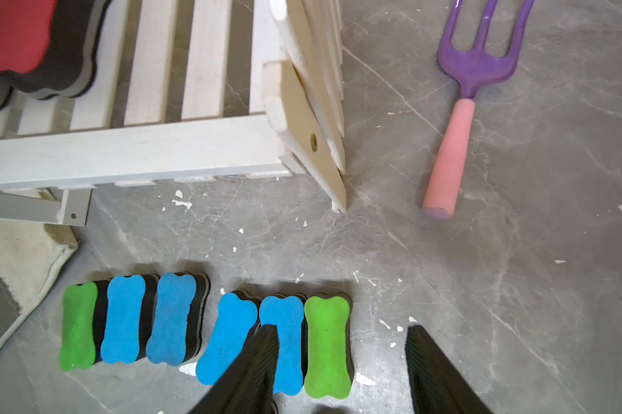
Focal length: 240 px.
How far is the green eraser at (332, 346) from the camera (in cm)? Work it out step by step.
Physical span: about 3.3 cm
Endpoints: (307, 346), (348, 346)
Apparent span = 348 - 307 = 41 px
Depth = focal length * physical span / apparent span = 240 * 3.3 / 41 = 19.3 cm
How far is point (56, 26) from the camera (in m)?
0.108
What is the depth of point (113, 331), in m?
0.219
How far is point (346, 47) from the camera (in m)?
0.261
